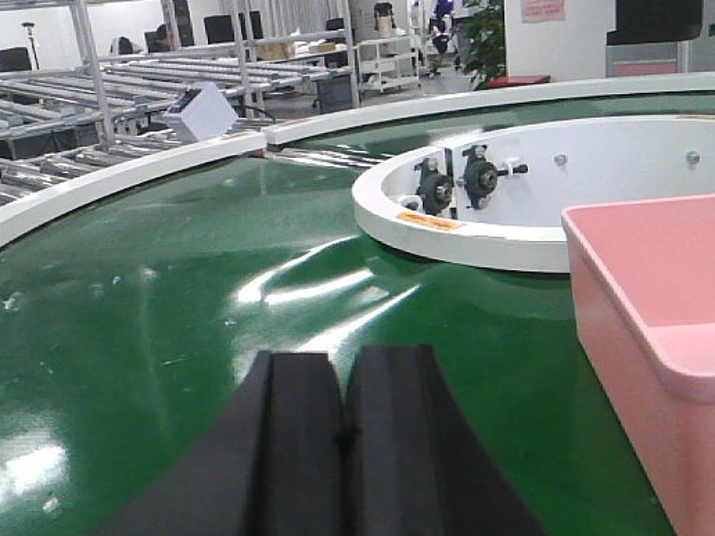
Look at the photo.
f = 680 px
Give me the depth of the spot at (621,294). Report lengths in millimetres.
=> 365 millimetres
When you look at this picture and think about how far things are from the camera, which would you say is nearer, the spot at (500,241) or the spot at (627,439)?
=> The spot at (627,439)
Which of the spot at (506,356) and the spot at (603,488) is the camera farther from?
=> The spot at (506,356)
